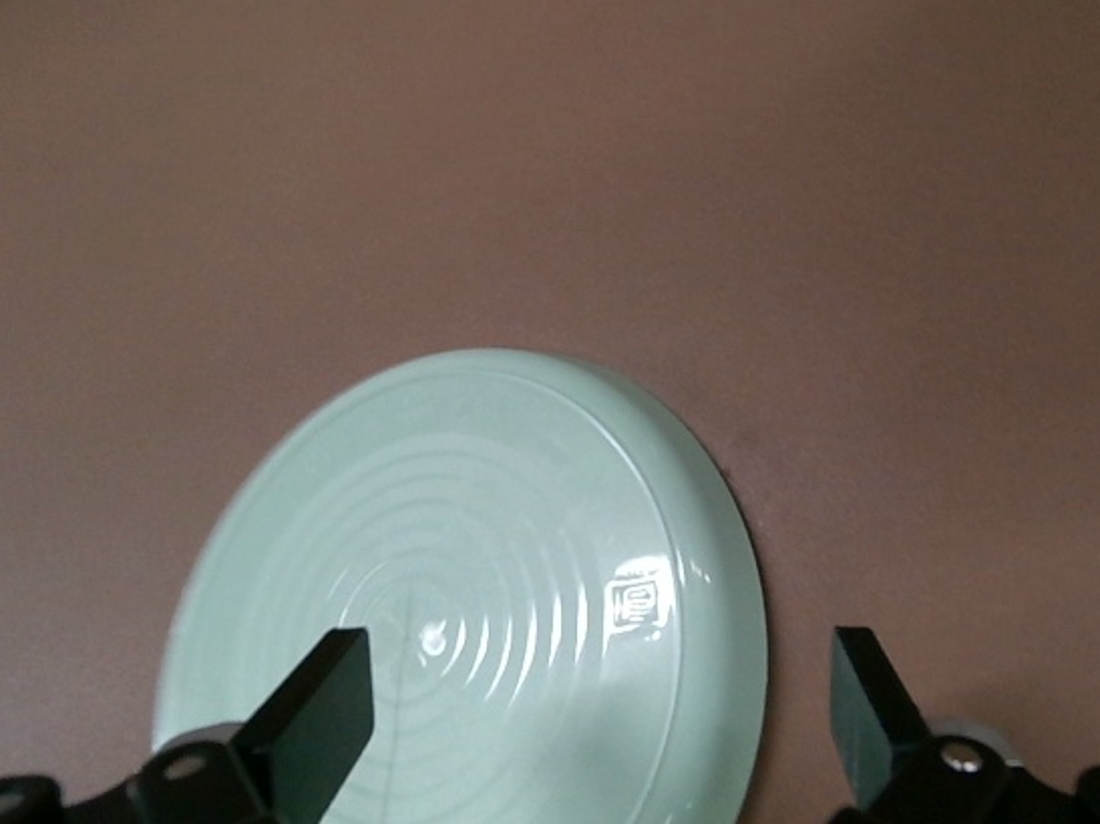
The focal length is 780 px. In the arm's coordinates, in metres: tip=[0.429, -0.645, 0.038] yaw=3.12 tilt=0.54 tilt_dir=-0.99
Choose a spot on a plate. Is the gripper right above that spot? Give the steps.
Plate: at (529, 533)
Where the gripper would land: (638, 642)
Error right in the image ~ -0.030 m
Error up in the image ~ 0.026 m
Image right, in the arm's axes = (cos(yaw), sin(yaw)) = (cos(3.12), sin(3.12)) = (-1.000, 0.022)
Image up, in the arm's axes = (-sin(yaw), cos(yaw)) = (-0.022, -1.000)
Move = error right * image right + error up * image up = -0.030 * (-1.000, 0.022) + 0.026 * (-0.022, -1.000) = (0.029, -0.027) m
Target = tip + move = (0.429, -0.645) + (0.029, -0.027) = (0.458, -0.672) m
Length of the move = sqrt(0.029**2 + (-0.027)**2) = 0.040 m
Lined up (within 0.02 m)? 0.040 >= 0.02, so no
